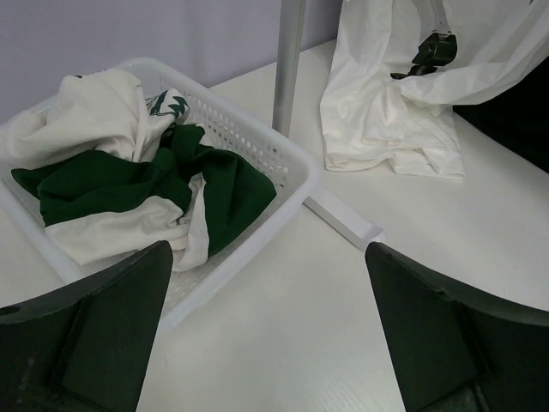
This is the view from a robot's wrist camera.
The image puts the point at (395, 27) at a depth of 55 centimeters.
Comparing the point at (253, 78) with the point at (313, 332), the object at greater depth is the point at (253, 78).
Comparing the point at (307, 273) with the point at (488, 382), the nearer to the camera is the point at (488, 382).
